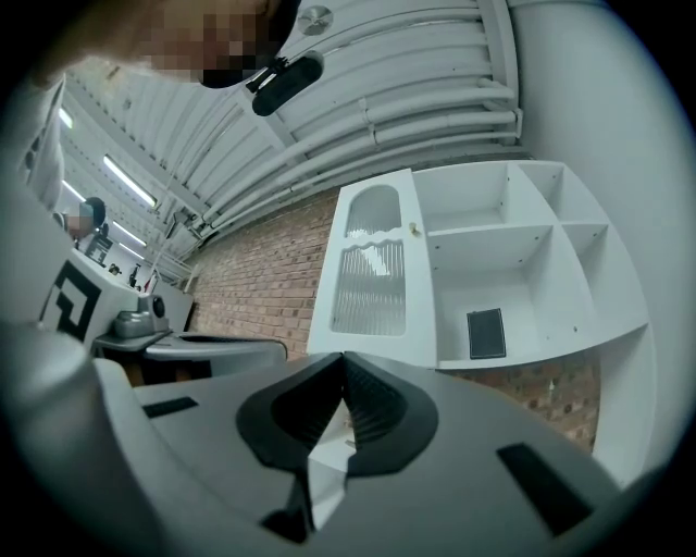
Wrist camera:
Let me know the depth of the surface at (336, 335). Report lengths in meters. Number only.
0.372
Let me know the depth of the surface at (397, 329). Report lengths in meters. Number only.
0.336
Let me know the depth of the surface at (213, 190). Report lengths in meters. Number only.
1.797
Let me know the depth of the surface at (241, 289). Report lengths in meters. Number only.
1.201
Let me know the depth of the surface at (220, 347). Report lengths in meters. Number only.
0.085
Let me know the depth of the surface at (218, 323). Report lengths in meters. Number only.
1.157
